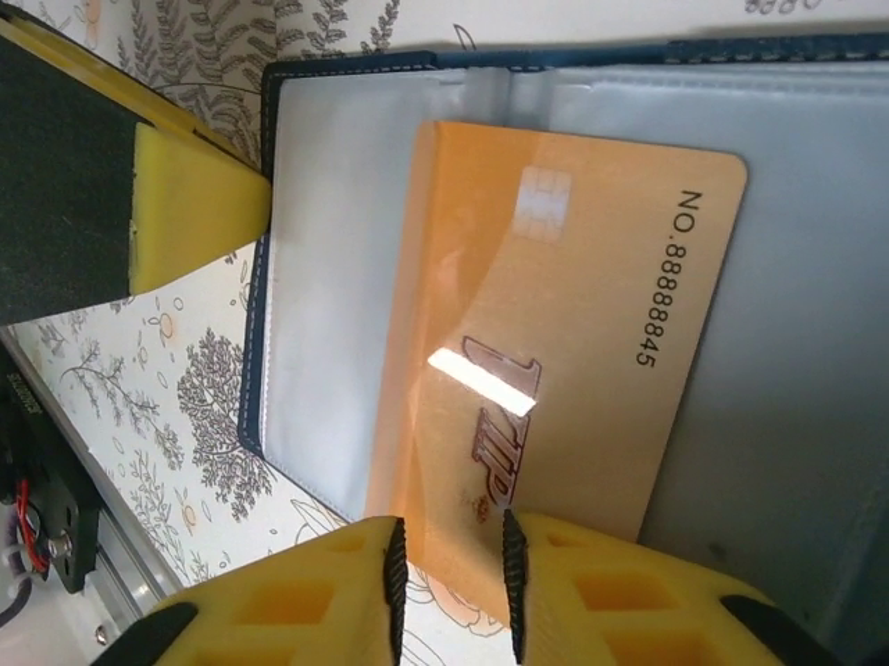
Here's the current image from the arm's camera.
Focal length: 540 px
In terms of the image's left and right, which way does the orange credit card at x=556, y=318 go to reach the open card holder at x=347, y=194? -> left
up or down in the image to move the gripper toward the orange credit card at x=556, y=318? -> up
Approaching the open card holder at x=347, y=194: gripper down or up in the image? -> up
